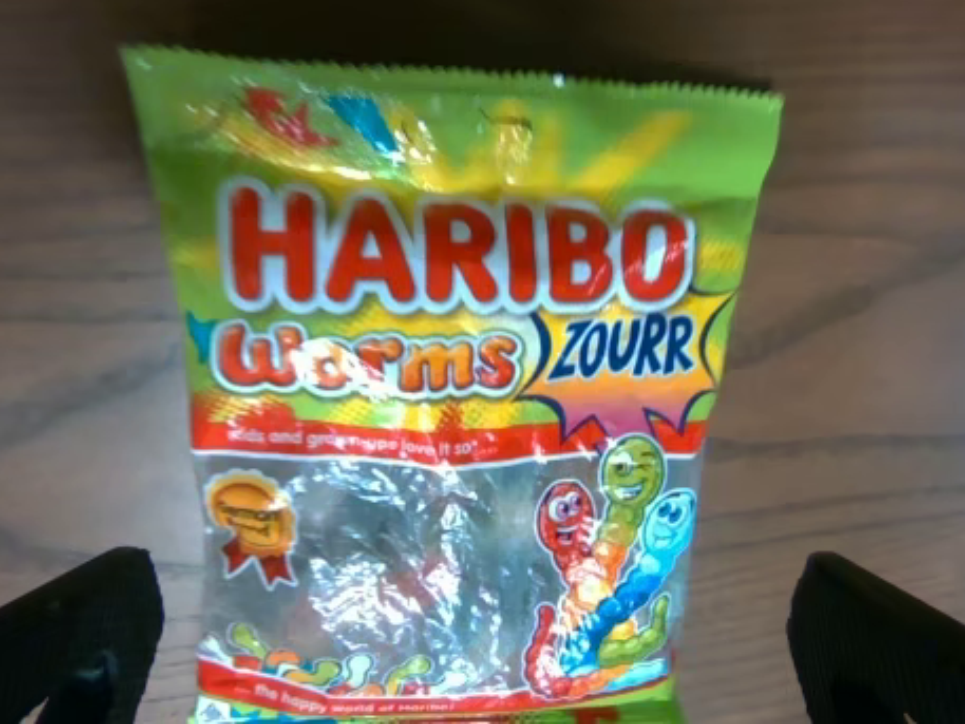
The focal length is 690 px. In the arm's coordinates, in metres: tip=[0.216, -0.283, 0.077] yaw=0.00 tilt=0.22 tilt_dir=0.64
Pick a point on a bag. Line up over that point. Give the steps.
Bag: pixel (452, 366)
Going straight down, the gripper lands at: (417, 413)
Error right in the picture ≈ 0.008 m
Error up in the picture ≈ 0.010 m
Picture right, in the arm's axes = (cos(yaw), sin(yaw)) = (cos(0.00), sin(0.00)) = (1.000, 0.000)
Picture up, in the arm's axes = (-sin(yaw), cos(yaw)) = (0.000, 1.000)
Move = error right * picture right + error up * picture up = 0.008 * (1.000, 0.000) + 0.010 * (0.000, 1.000) = (0.008, 0.010) m
Goal = tip + move = (0.216, -0.283) + (0.008, 0.010) = (0.224, -0.273) m
Distance to move = sqrt(0.008^2 + 0.010^2) = 0.013 m
Lined up before the move (within 0.02 m)? 0.013 < 0.02, so yes
